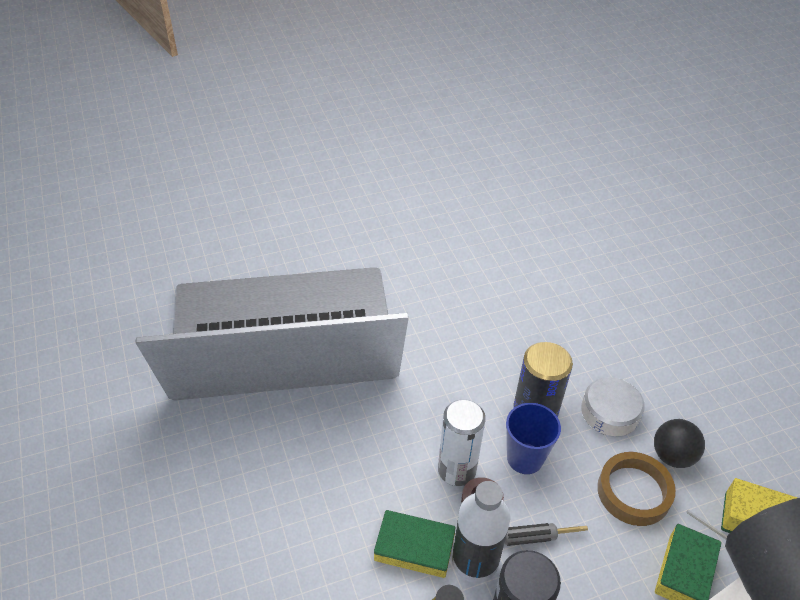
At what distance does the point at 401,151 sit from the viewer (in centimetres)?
158.7

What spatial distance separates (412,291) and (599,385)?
13.54 inches

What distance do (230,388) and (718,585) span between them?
698mm

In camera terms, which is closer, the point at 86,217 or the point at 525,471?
the point at 525,471

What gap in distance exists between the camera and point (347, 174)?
5.036 ft

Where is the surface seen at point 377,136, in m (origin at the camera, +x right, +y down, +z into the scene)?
(-0.045, -0.328, 1.618)

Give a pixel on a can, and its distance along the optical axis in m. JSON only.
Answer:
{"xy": [544, 376], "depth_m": 1.069}

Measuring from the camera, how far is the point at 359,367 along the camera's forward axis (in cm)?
115.2

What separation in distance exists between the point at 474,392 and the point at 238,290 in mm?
418

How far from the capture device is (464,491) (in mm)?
1065

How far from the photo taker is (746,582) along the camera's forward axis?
25.42 inches

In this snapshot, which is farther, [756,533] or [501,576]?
[501,576]

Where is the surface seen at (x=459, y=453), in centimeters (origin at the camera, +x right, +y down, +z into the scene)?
(7.6, 19.5, 102.7)

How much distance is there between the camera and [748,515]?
1.03 metres

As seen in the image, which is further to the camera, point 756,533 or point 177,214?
point 177,214

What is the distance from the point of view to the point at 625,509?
3.435 feet

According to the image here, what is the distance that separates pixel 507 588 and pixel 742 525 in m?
0.31

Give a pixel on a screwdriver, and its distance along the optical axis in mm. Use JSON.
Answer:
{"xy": [537, 533], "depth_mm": 1024}

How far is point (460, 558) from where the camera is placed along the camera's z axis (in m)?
0.98
